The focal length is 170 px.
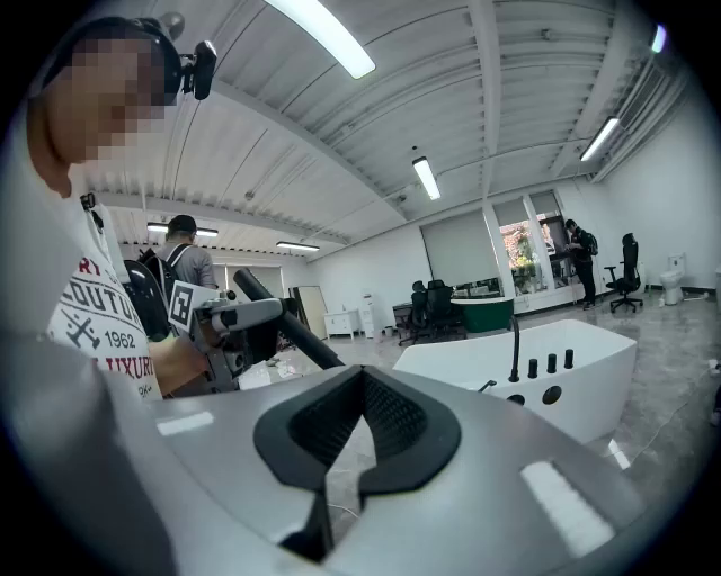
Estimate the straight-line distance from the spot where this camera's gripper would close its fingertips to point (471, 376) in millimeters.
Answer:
1106

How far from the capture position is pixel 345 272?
508.1 cm

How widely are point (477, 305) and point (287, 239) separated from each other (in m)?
4.501

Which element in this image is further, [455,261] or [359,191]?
[455,261]

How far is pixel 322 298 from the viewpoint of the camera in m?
5.565

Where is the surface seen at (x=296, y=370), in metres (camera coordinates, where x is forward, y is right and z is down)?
(2.738, -1.231, 1.567)

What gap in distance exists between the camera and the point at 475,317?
2760 mm

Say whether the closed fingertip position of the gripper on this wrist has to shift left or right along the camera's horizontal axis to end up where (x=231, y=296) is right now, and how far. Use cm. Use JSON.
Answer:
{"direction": "left", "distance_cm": 21.4}

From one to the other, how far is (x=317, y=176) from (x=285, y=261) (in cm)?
360.8

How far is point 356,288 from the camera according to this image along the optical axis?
4.922 m

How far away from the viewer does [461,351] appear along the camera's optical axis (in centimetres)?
117.2

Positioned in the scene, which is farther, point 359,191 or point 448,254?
point 448,254

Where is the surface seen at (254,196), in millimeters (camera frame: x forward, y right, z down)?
(2132, -1681, -1325)

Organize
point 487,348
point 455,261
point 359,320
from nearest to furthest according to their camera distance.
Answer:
point 487,348, point 455,261, point 359,320

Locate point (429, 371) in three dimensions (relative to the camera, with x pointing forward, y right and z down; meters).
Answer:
(1.212, 0.510, 0.700)

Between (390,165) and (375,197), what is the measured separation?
1.973 ft

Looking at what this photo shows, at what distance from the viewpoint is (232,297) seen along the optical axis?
240mm

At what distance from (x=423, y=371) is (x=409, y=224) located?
371.4 cm

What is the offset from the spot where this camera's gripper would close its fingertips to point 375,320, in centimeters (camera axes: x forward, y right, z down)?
(442.6, 28.8, 93.4)

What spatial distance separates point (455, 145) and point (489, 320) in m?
2.894

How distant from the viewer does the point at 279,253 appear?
4.990 m

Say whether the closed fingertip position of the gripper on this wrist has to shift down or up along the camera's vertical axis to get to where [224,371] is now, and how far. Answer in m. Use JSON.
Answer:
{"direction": "down", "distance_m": 0.067}

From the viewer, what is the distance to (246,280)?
0.197 m

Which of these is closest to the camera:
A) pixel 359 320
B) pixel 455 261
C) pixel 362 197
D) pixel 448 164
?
pixel 448 164

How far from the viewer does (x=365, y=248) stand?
473.1 centimetres

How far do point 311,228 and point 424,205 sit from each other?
8.685ft

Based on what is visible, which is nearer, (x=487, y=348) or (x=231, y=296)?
(x=231, y=296)
